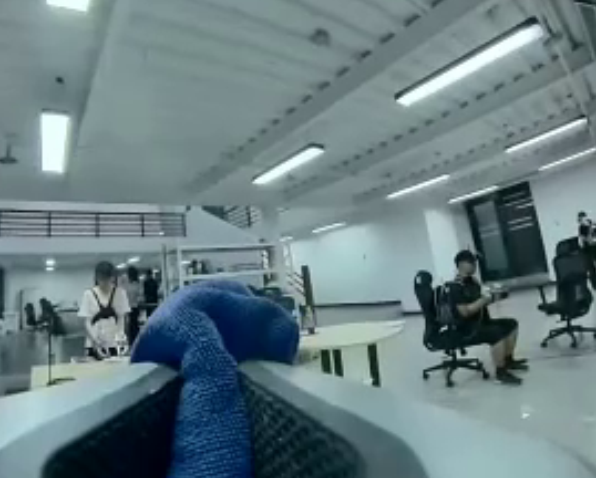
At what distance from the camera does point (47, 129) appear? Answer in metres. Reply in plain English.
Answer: I'd estimate 1.79 m.
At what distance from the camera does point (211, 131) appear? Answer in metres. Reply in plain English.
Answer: I'd estimate 3.17 m.
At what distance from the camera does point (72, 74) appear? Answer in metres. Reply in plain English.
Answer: I'd estimate 1.76 m.
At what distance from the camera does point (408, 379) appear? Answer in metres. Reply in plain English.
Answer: I'd estimate 3.33 m.
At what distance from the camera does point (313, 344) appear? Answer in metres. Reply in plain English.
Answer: I'd estimate 2.47 m.
